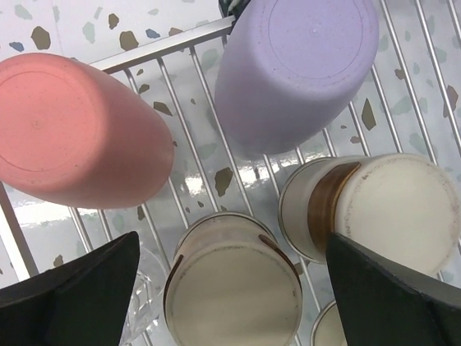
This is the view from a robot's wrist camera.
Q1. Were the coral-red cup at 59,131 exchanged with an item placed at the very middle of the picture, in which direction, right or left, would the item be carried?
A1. Left.

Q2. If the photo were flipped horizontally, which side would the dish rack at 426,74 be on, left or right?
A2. Left.

